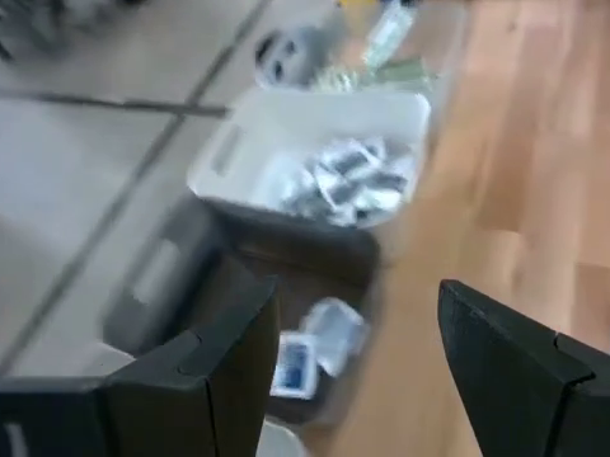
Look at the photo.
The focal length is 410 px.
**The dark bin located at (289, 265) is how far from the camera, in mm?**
Roughly 392 millimetres

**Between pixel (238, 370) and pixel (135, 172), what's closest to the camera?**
Pixel (238, 370)

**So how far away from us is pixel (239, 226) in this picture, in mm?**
Roughly 383 millimetres

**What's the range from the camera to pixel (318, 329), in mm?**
Roughly 343 millimetres

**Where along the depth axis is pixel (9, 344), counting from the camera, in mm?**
Roughly 1633 millimetres

